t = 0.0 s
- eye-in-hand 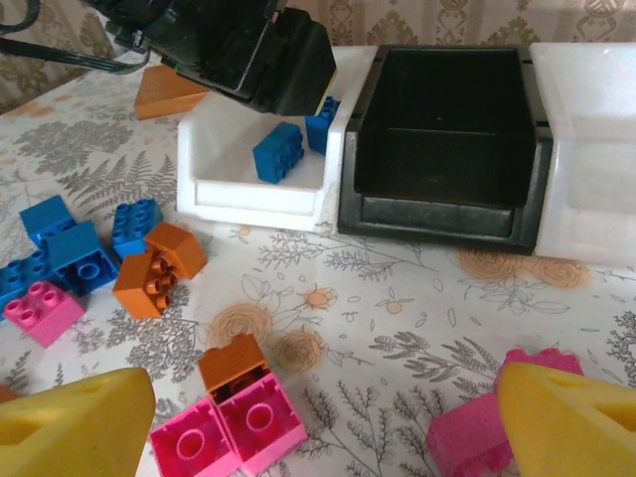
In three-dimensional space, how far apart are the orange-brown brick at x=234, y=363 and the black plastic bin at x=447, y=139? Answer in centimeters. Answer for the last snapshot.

27.7 cm

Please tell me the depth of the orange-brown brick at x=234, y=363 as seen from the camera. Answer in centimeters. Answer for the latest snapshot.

19.4 cm

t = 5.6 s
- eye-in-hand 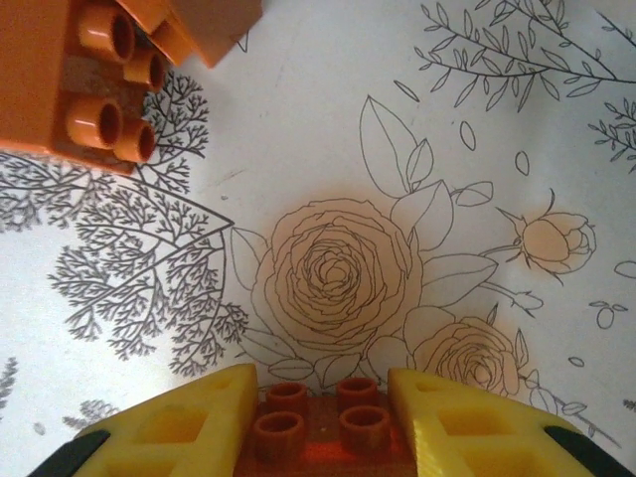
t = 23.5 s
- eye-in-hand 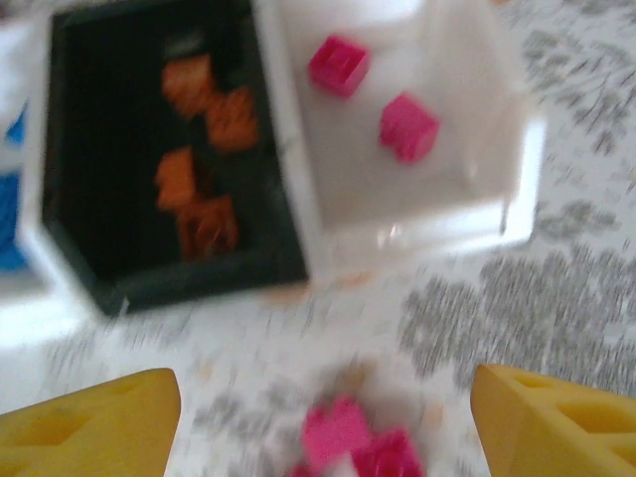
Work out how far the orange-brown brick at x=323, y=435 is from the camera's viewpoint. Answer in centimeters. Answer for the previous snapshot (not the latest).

7.6 cm

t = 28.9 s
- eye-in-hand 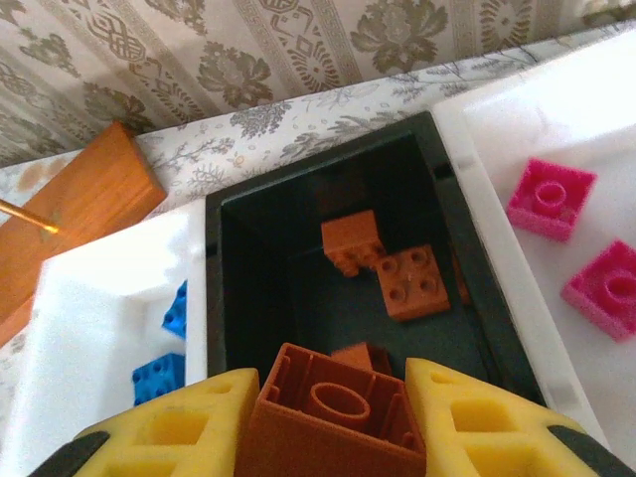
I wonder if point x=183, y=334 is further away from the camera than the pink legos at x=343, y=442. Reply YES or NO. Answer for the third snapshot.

YES

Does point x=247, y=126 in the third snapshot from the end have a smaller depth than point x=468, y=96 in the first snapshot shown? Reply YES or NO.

YES

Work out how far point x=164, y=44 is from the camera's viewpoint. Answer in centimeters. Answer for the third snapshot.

24.9 cm

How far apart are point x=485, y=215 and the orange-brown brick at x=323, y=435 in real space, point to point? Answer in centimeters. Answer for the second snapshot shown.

6.4 cm

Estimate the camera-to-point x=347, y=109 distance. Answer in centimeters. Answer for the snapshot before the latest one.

27.3 cm

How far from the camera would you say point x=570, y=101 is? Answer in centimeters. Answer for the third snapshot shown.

26.1 cm

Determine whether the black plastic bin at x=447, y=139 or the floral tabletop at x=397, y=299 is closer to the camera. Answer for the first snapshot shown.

the floral tabletop

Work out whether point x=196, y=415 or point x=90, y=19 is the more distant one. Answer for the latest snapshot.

point x=90, y=19

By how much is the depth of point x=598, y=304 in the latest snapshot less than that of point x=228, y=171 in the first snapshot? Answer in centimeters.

15.6 cm

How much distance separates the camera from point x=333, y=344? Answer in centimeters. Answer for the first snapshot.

23.1 cm

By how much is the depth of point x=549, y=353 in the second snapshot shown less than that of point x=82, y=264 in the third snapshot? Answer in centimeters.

9.7 cm

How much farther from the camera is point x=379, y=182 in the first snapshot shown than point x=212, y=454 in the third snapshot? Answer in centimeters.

10.4 cm

